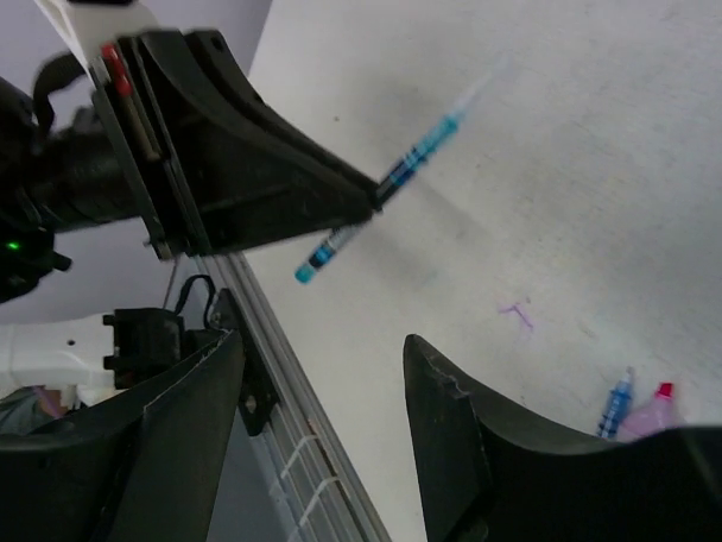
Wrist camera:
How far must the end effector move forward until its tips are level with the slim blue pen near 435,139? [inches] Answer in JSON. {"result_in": 3.3}
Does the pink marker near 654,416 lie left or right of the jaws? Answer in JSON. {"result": "right"}
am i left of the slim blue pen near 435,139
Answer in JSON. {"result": true}
